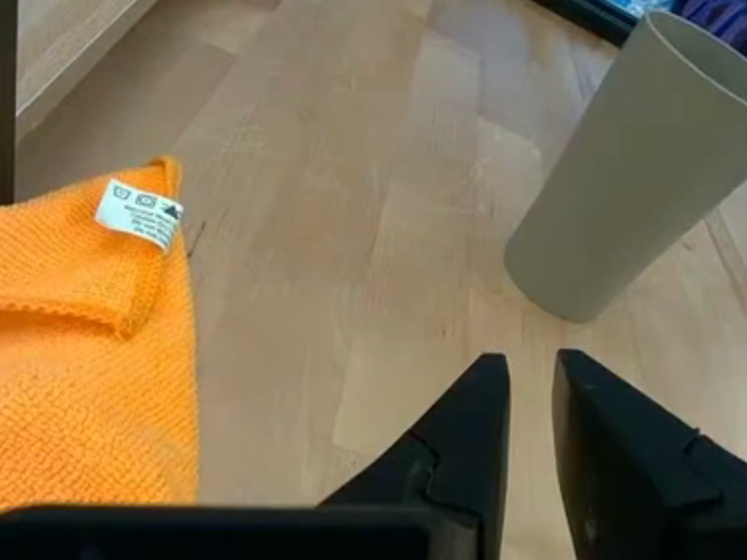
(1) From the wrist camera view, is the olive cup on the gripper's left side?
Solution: nope
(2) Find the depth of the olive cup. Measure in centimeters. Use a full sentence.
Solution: The distance from the camera to the olive cup comes out to 26.0 centimeters.
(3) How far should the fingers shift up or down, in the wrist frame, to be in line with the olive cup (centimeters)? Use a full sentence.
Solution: Relative to where the jaws point in the wrist view, the olive cup is 0.4 centimeters up.
